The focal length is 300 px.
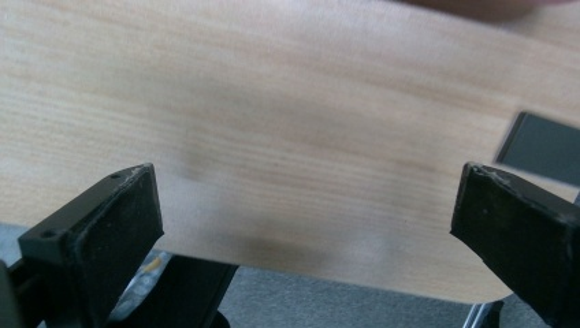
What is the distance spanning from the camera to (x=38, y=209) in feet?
0.364

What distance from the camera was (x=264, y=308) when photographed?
88.3 cm

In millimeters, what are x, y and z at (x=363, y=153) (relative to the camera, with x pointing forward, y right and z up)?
(108, 27, 4)

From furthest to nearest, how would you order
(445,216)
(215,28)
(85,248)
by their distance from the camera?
(445,216)
(215,28)
(85,248)

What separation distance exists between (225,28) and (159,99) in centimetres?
3.2

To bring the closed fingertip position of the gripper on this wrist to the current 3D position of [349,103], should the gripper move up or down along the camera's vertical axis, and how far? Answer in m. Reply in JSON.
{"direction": "up", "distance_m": 0.027}

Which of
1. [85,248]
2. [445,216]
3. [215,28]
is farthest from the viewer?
[445,216]

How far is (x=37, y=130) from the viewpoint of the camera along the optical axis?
0.336 feet

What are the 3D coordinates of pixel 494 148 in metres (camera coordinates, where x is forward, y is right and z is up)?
(0.109, 0.075, 0.006)

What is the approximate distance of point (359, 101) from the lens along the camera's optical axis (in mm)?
103

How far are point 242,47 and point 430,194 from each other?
0.285 ft

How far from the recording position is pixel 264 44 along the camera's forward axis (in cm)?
9.7

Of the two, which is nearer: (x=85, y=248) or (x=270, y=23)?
(x=85, y=248)

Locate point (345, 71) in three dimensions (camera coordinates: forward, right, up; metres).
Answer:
(0.100, 0.019, 0.031)

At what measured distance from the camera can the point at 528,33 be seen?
0.098 meters

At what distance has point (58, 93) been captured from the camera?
0.099 meters

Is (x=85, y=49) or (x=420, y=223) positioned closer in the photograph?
(x=85, y=49)

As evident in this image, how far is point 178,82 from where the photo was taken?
0.326 feet

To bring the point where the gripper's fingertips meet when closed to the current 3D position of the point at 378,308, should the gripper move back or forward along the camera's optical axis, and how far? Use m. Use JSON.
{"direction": "forward", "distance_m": 0.775}

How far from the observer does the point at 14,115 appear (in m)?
0.101

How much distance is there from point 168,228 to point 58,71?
0.066m

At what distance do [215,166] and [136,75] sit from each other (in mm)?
40

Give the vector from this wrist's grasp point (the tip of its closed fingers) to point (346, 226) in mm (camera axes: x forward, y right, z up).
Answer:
(4, 14, -18)

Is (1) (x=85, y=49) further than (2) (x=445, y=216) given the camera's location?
No

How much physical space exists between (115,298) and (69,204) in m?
0.024

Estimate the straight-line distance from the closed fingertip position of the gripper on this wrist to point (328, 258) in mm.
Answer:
34
